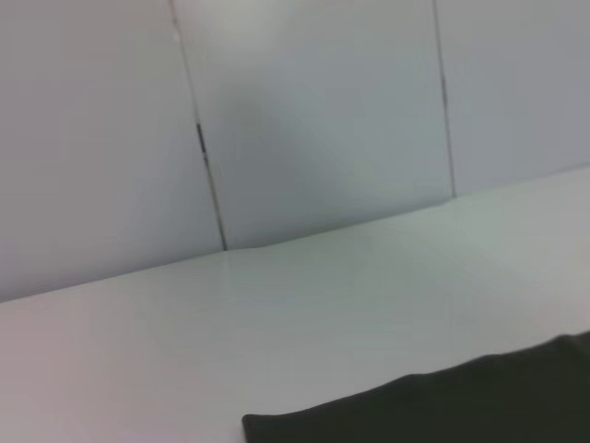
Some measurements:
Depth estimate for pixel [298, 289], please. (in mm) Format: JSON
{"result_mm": 682}
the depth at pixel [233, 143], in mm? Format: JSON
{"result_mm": 839}
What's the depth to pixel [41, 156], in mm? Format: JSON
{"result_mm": 788}
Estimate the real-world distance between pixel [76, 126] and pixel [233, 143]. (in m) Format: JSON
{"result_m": 0.220}
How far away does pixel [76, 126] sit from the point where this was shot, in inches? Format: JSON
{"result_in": 31.0}
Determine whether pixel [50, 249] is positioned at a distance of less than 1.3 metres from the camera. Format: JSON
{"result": true}
